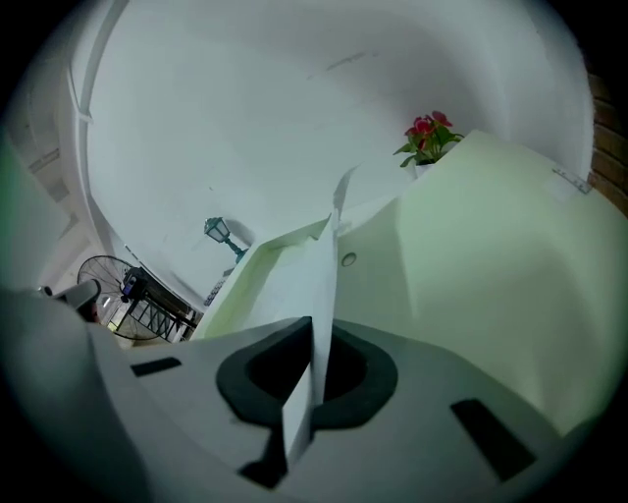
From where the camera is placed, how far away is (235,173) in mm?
354

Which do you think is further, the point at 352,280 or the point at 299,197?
the point at 299,197

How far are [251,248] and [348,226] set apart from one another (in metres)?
0.248

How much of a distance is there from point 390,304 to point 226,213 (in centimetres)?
51.4

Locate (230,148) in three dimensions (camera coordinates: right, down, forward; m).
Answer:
(-0.217, -0.256, 0.310)

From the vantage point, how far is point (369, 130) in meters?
0.249

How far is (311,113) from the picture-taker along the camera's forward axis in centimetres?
24.5

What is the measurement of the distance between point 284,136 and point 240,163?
13.8 centimetres

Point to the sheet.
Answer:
(319, 286)

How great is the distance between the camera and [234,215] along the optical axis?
1.471 feet

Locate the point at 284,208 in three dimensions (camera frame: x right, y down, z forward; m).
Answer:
(-0.085, -0.111, 0.407)

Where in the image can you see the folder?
(491,256)

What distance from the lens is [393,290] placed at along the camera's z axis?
0.160 meters

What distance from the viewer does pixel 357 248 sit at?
248mm

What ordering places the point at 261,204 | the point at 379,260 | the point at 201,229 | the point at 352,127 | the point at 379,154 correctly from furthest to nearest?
the point at 201,229 > the point at 261,204 > the point at 379,154 > the point at 352,127 > the point at 379,260

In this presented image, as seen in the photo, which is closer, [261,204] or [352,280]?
[352,280]

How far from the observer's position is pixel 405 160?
0.235 meters

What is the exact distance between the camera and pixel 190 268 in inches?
29.81

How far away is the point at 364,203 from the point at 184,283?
54.29 inches
